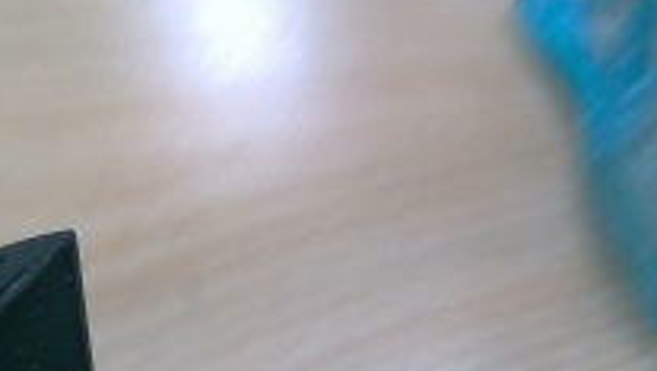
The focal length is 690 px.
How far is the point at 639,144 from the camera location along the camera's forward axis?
0.641ft

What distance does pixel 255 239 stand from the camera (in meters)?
0.166

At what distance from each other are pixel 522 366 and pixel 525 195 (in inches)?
2.11

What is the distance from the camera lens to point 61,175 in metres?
0.174

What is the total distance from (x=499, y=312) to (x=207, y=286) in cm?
6.8

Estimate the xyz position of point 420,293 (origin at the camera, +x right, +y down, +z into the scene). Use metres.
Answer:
(0.022, 0.025, 0.160)

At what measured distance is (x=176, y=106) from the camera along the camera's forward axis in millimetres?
197

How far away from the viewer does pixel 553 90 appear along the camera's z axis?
0.722 feet

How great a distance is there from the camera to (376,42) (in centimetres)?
22.8

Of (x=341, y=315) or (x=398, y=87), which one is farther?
(x=398, y=87)

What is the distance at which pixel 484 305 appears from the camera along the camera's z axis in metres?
0.159

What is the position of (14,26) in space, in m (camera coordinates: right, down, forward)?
(-0.094, -0.048, 0.215)

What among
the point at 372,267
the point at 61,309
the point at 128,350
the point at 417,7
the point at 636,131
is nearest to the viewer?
the point at 61,309

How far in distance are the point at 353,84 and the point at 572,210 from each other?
7.5 cm

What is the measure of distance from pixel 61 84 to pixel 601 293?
0.510 feet

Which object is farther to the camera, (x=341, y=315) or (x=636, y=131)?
(x=636, y=131)

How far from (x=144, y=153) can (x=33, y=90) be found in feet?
0.133

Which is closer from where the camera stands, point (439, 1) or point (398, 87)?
point (398, 87)

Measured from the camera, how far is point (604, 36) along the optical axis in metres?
0.225

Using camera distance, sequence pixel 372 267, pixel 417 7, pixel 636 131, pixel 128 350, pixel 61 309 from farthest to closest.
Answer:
pixel 417 7
pixel 636 131
pixel 372 267
pixel 128 350
pixel 61 309

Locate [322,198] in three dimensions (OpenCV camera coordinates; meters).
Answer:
(-0.001, 0.003, 0.178)

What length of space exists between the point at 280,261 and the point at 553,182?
81mm

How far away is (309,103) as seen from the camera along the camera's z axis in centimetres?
20.3
